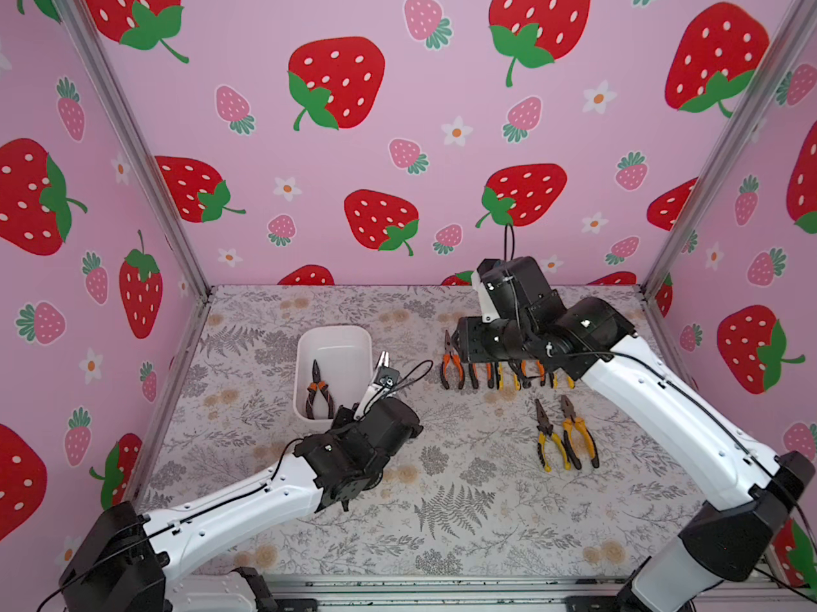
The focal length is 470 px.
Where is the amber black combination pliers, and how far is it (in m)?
(571, 422), 0.973 m
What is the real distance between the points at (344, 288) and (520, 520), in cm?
69.9
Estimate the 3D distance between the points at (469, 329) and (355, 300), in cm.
60.6
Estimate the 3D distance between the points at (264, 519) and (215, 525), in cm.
5.2
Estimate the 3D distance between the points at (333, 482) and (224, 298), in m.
0.811
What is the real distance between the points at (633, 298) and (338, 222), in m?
0.784
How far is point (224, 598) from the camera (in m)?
0.585
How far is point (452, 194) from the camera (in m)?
1.068
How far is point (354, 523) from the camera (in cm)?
85.8
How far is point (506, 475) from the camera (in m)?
0.917
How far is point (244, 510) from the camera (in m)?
0.489
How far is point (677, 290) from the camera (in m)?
1.168
